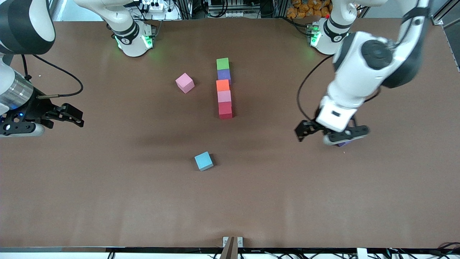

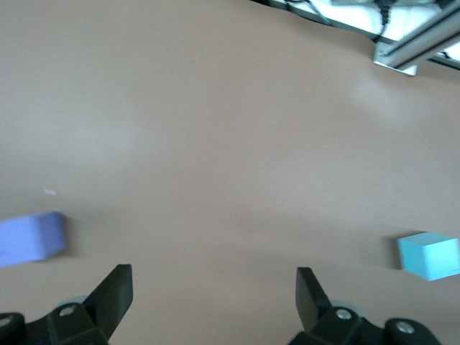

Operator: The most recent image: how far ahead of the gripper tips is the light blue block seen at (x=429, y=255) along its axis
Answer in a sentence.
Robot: The forward offset of the light blue block seen at (x=429, y=255) from the gripper's fingertips along the gripper's pointing direction is 0.278 meters.
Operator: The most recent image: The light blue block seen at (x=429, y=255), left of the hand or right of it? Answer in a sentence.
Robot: Horizontally, the light blue block seen at (x=429, y=255) is offset from the gripper to the right.
